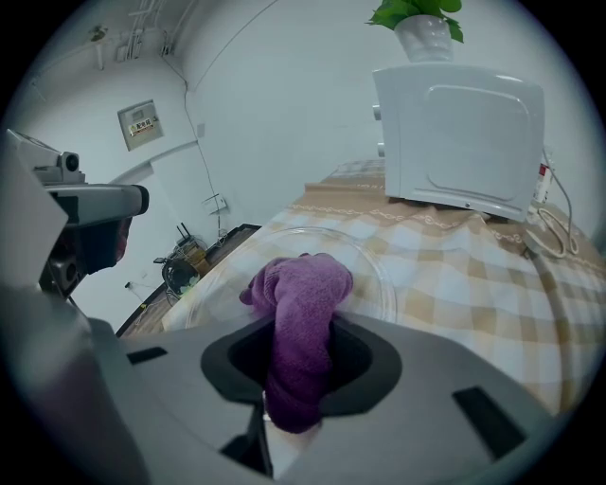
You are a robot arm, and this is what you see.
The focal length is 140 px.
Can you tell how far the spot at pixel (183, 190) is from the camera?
57.1 in
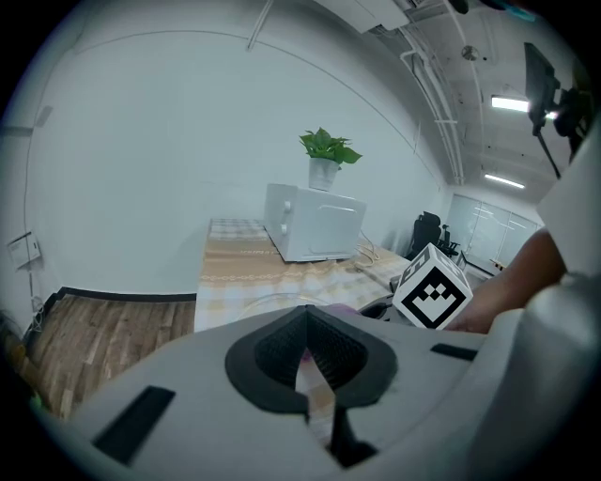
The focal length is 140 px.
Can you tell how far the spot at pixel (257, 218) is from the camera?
41.7 in
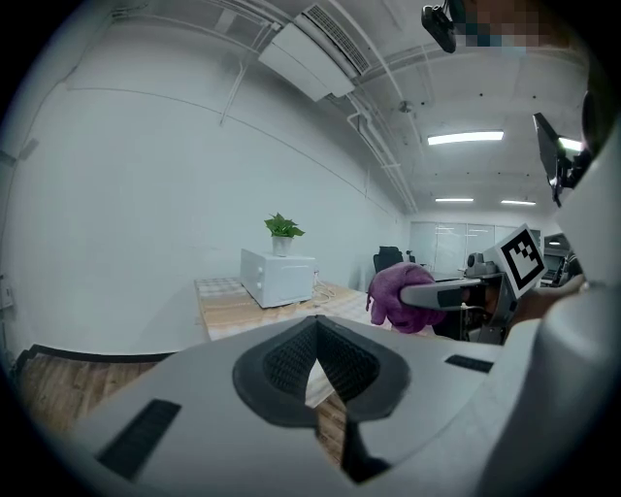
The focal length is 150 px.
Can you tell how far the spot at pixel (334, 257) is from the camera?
87.3 in
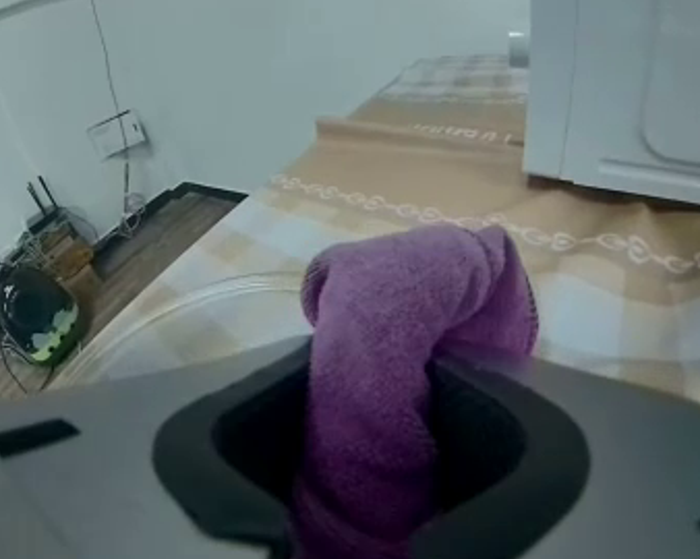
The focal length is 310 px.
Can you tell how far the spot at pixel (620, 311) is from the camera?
5.5 in
